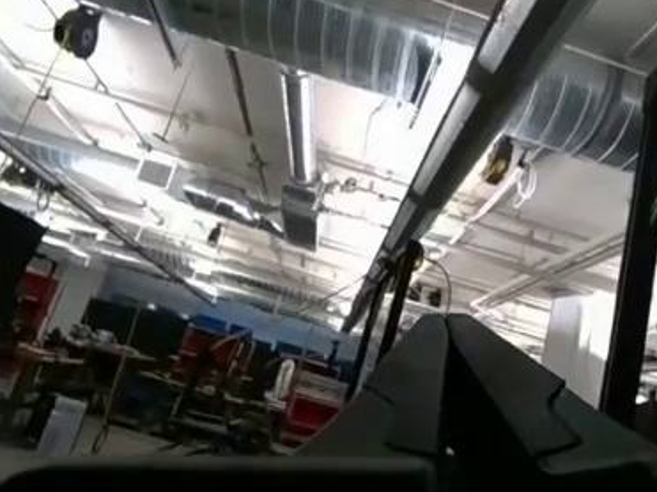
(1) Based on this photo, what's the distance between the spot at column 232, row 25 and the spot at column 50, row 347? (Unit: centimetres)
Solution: approx. 410.1 centimetres
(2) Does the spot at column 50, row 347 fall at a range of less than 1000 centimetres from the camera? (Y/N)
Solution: Y
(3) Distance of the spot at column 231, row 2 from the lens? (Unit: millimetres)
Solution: approx. 2396 millimetres
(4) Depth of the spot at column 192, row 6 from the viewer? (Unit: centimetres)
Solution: approx. 246.6 centimetres
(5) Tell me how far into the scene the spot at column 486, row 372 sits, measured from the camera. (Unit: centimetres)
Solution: approx. 7.8 centimetres
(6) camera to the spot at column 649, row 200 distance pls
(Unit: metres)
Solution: approx. 0.713 metres
